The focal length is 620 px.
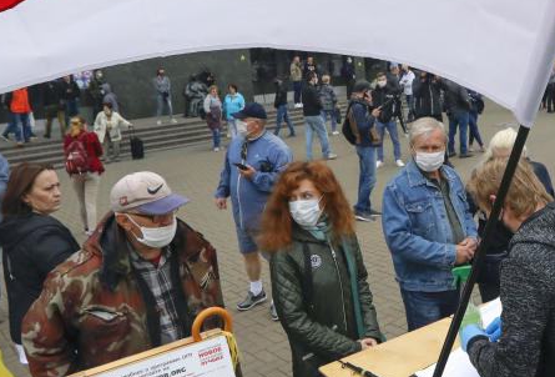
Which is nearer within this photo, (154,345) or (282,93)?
(154,345)

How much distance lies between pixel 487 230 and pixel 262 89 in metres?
27.4

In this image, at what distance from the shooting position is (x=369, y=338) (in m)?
3.33

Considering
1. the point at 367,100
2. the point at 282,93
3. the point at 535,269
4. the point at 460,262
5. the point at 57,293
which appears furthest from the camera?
the point at 282,93

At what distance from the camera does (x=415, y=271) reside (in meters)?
3.87

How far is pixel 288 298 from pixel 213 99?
15213mm

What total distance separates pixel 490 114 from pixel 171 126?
1125 centimetres

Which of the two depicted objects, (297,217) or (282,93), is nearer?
(297,217)

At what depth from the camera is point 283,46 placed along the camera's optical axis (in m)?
1.81

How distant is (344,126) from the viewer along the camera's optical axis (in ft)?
31.8

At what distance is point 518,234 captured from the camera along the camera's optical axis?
2129 millimetres

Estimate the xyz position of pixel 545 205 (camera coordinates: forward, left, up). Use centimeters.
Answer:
(229, -103, -6)

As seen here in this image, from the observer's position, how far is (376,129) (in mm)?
9534

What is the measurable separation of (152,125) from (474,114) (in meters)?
11.9

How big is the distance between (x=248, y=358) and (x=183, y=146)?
1488 centimetres

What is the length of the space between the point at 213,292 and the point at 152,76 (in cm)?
2171

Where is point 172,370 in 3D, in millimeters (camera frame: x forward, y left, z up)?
(2482, 393, -697)

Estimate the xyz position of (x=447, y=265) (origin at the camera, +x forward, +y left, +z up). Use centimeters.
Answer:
(372, -104, -47)

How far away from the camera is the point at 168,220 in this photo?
296 cm

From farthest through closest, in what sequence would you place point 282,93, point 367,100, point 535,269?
1. point 282,93
2. point 367,100
3. point 535,269

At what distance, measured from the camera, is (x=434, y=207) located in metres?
3.83

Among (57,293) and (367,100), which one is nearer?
(57,293)

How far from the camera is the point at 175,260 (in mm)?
3060
